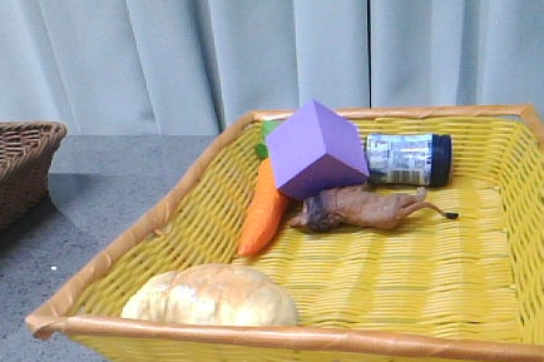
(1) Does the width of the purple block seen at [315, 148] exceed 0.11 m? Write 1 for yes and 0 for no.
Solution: 0
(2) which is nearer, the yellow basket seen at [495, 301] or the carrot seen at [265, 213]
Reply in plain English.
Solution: Looking at the yellow basket seen at [495, 301] and the carrot seen at [265, 213], the camera sits closer to the yellow basket.
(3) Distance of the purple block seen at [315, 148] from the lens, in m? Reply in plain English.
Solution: Along the camera's viewing axis, the purple block seen at [315, 148] is 0.495 m out.
